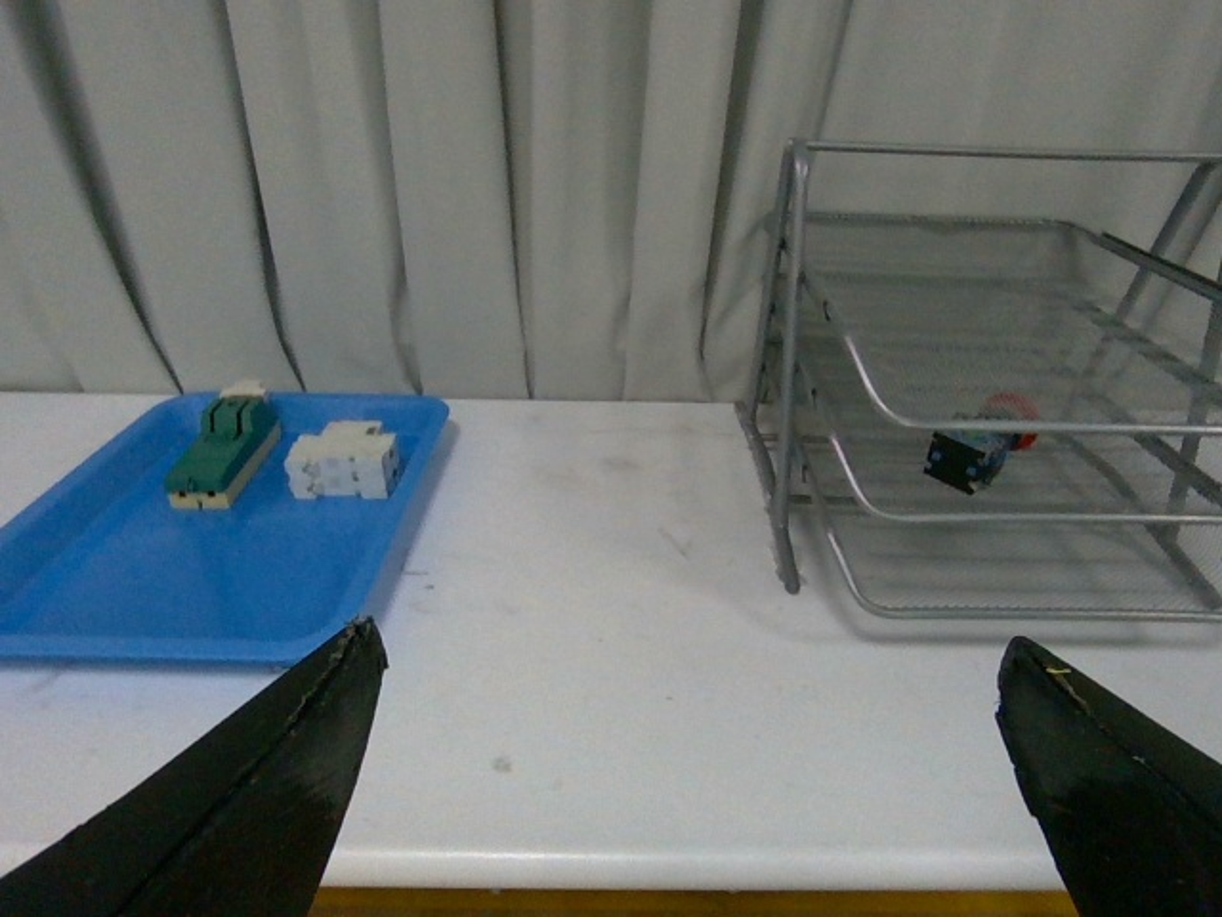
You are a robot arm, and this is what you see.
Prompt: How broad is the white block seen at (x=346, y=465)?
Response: about 0.082 m

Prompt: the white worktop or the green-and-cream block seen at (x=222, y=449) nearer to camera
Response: the white worktop

